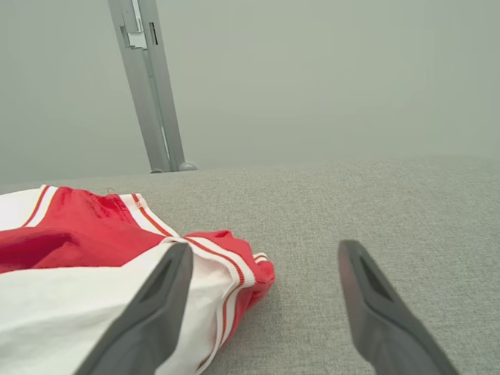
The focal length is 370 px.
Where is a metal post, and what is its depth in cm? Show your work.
Position in the image: (148, 68)
Edge pixels: (124, 66), (165, 58)
Apparent span = sqrt((165 - 124)**2 + (66 - 58)**2) = 42 px
Real span ~ 7.4 cm
Distance from the camera = focal length * real span / apparent span = 370 * 7.4 / 42 = 65.2 cm
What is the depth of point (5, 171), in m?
0.76
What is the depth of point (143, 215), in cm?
31.0
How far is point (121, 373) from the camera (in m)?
0.07
